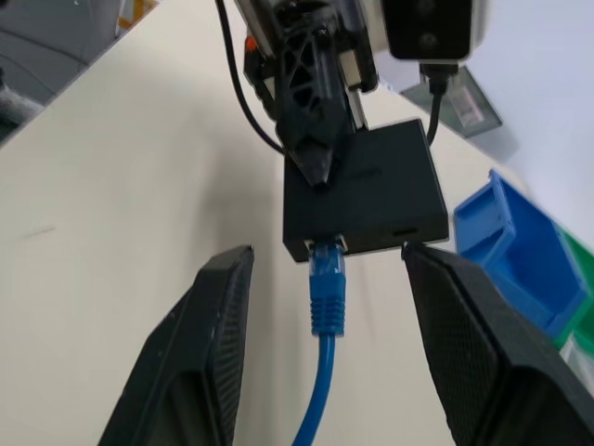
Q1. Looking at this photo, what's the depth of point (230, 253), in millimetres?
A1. 97 millimetres

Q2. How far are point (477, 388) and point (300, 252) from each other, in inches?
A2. 2.9 inches

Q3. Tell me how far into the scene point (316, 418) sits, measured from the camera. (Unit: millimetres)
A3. 110 millimetres

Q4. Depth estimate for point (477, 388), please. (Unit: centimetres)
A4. 6.3 centimetres

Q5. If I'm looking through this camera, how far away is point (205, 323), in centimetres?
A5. 6.6 centimetres

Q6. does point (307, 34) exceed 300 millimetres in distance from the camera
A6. No

